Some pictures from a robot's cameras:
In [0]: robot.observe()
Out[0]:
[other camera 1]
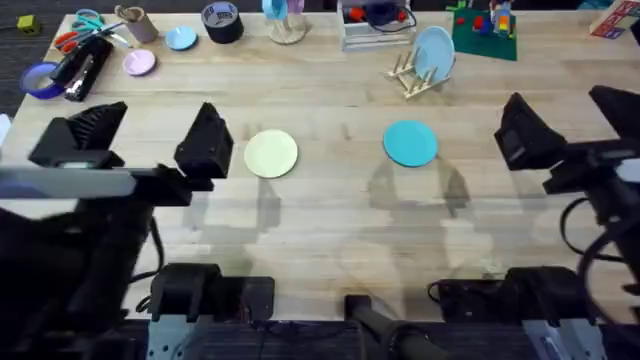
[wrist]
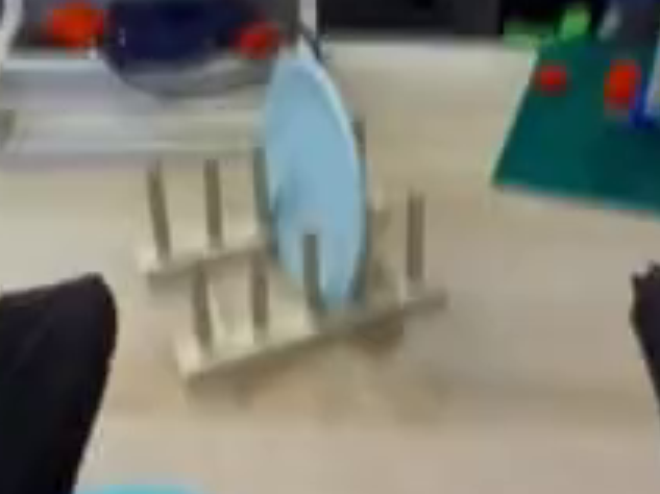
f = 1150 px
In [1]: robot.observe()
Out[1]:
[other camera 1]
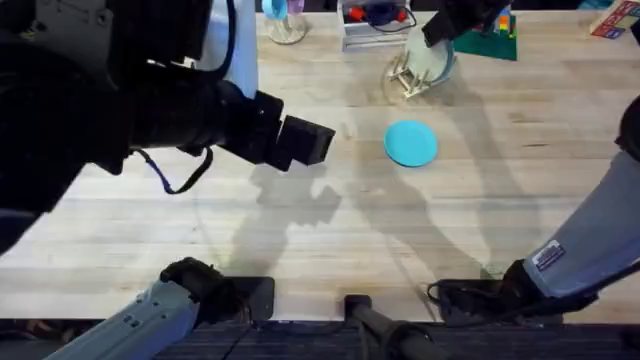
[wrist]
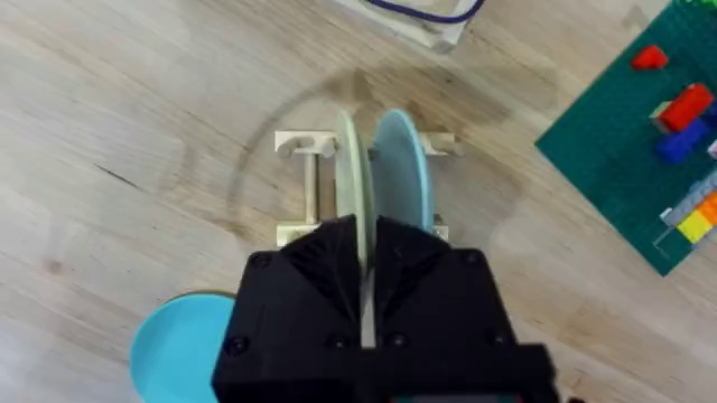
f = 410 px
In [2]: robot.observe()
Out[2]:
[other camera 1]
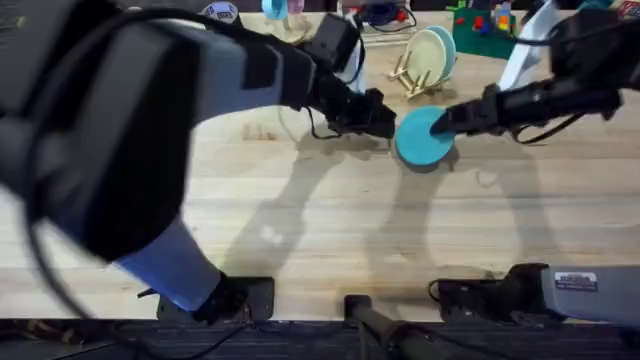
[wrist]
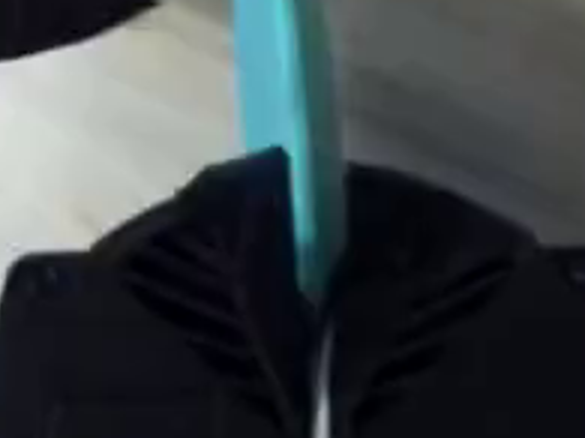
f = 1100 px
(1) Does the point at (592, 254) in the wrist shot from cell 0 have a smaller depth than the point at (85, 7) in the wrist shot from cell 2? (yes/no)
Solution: No
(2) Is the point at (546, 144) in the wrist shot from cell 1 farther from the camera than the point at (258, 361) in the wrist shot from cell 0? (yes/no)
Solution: No
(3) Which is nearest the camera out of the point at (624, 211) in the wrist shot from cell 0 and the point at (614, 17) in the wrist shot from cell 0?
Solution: The point at (624, 211) in the wrist shot from cell 0
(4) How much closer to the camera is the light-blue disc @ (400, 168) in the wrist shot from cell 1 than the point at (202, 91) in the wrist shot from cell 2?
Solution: 8.6 cm
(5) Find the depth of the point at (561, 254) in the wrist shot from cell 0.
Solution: Roughly 56.7 cm
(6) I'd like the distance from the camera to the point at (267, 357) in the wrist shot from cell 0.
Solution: Roughly 51.2 cm
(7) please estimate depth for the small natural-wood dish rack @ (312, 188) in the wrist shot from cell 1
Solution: Roughly 29.4 cm
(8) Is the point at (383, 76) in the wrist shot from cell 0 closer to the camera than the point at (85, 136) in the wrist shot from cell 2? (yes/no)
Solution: No
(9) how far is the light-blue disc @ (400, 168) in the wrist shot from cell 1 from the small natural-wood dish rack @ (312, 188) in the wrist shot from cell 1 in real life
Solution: Roughly 8.7 cm
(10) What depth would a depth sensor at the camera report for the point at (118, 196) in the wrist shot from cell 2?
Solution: Roughly 35.1 cm
